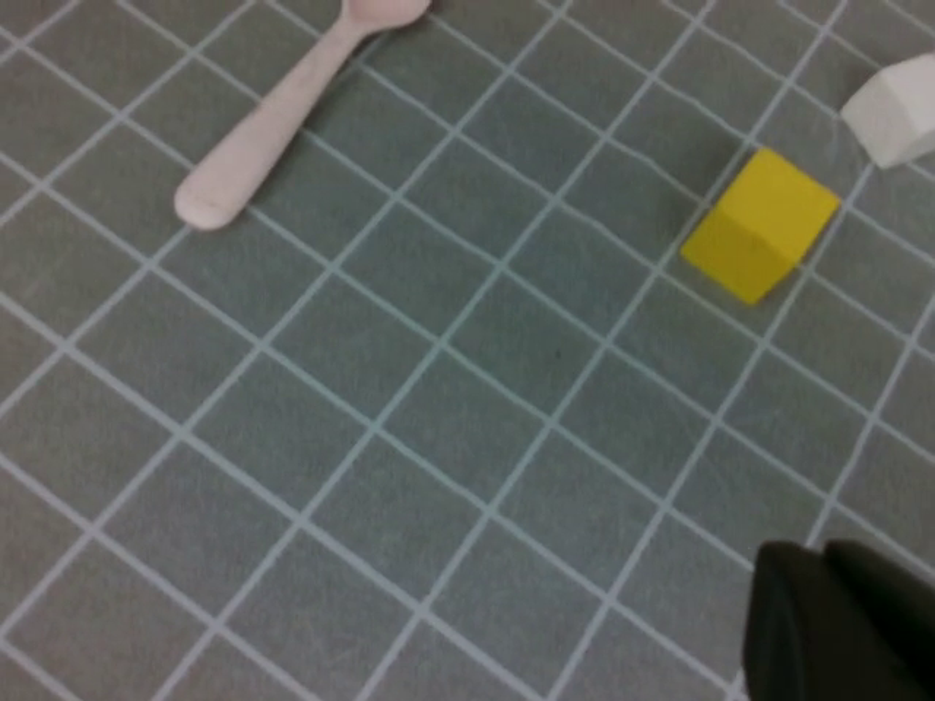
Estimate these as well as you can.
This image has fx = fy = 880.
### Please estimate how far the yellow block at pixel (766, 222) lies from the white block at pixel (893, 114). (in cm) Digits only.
10.0

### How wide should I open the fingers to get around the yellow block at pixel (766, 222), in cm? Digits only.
3.6

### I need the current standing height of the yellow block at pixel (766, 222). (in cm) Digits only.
3.6

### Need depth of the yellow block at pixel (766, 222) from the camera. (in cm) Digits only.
32.3

